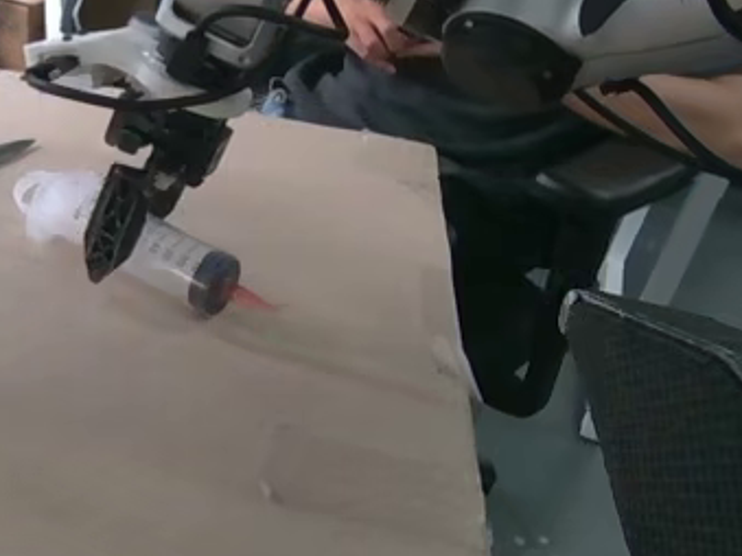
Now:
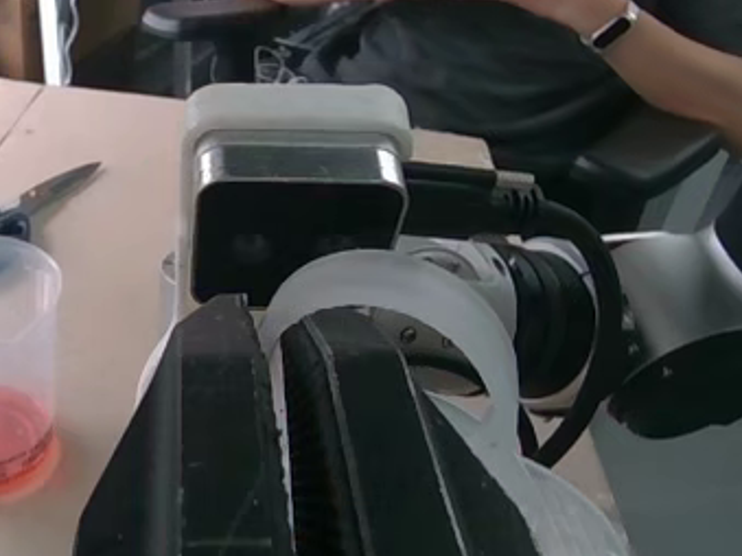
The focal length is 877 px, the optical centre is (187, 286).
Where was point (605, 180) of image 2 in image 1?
[568, 199]
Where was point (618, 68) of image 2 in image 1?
[593, 92]
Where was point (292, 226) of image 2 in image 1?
moved
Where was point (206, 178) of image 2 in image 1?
moved
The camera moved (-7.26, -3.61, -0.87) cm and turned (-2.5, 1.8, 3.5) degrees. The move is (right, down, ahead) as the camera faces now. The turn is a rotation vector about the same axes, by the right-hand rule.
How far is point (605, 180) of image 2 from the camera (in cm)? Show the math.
In image 1: (568, 199)
Lens distortion: small
Corrected for the turn = (568, 199) rotated by (2.5, -1.8, -3.5) degrees = (531, 139)
Shift in x = 531 − 605 = -74 px
Pixels from centre = 531 − 187 = 344 px
Depth = (focal length × move right − pixels from centre × move ahead) ÷ shift = (877 × (-7.26) − 344 × (-0.87)) ÷ (-74) = (-6367.02 − (-299.28)) ÷ (-74) = -6067.74 ÷ (-74) = 82.0 cm
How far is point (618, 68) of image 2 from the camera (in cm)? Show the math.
In image 1: (593, 92)
Lens distortion: small
Corrected for the turn = (593, 92) rotated by (2.5, -1.8, -3.5) degrees = (551, 31)
Shift in x = 551 − 618 = -67 px
Pixels from centre = 551 − 187 = 364 px
Depth = (focal length × move right − pixels from centre × move ahead) ÷ shift = (877 × (-7.26) − 364 × (-0.87)) ÷ (-67) = (-6367.02 − (-316.68)) ÷ (-67) = -6050.34 ÷ (-67) = 90.3 cm
